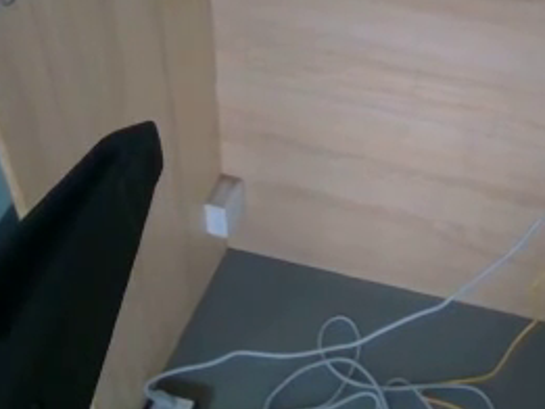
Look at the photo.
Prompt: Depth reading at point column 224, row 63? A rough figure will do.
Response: Roughly 105 cm

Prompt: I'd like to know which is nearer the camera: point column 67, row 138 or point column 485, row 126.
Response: Point column 67, row 138

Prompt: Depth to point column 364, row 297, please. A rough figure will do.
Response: Roughly 127 cm

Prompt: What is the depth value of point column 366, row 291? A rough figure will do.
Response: Roughly 128 cm

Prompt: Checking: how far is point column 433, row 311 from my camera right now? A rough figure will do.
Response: Roughly 124 cm

